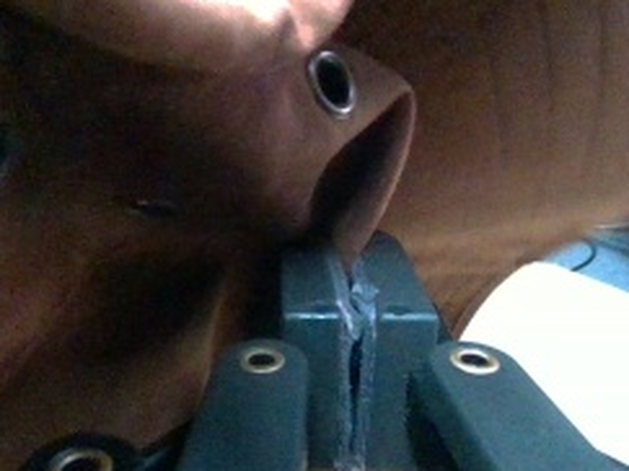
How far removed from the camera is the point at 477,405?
6.6 cm

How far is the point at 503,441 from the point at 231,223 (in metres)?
0.052

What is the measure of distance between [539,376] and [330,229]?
0.414m

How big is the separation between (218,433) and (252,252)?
43 mm

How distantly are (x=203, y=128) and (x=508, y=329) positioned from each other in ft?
1.623

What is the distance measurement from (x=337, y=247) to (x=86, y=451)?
2.32 inches

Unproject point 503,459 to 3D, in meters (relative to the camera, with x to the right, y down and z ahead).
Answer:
(0.019, 0.023, 0.058)

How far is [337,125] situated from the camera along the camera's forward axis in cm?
9.1

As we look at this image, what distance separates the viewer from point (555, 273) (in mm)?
613

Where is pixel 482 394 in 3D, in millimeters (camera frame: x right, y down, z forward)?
(20, 19, 68)

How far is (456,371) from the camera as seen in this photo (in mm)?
72

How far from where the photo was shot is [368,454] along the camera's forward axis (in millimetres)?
84

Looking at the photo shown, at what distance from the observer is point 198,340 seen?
10.2 cm

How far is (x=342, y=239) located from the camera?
0.349 feet

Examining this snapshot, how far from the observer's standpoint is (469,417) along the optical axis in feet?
0.211

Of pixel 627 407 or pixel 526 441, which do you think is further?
pixel 627 407

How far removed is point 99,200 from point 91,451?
1.50 inches

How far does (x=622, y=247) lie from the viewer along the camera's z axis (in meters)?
1.982

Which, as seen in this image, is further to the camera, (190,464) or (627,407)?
(627,407)

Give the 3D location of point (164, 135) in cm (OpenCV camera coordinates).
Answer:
(-2.1, -1.4, 7.7)
